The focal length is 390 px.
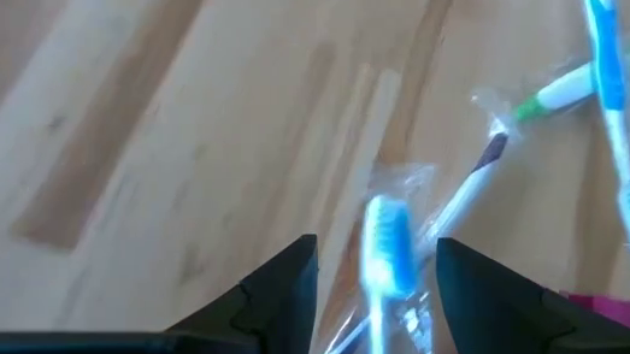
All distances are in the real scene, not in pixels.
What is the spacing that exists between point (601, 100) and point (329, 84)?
12.2 cm

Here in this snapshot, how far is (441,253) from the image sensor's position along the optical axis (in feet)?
0.31

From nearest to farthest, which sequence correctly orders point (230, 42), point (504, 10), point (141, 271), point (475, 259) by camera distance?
point (475, 259)
point (141, 271)
point (230, 42)
point (504, 10)

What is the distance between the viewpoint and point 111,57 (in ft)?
0.49

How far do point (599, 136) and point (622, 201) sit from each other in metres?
0.04

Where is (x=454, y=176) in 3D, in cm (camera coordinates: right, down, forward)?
(5.8, 0.0, 15.9)

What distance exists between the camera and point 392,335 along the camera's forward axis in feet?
0.46

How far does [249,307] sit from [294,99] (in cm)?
10.6

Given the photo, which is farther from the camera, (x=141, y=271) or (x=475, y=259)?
(x=141, y=271)

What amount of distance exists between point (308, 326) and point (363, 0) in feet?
0.46

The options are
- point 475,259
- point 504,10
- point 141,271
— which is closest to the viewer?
point 475,259

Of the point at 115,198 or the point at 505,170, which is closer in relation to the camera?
the point at 115,198

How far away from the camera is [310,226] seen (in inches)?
5.75

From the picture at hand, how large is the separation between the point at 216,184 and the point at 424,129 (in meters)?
0.09

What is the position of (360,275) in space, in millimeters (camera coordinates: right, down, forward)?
(17, 37, 144)

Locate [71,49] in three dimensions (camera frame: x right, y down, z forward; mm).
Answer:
(-88, -46, 149)

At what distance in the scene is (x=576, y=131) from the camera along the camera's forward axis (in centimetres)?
17.3

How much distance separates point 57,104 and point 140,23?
4.2cm

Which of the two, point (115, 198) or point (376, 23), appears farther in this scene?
point (376, 23)

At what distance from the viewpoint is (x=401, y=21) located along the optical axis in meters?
0.17

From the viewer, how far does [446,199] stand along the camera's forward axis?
156 mm

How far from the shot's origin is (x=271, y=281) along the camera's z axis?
0.247 feet

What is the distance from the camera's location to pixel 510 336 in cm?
6.3
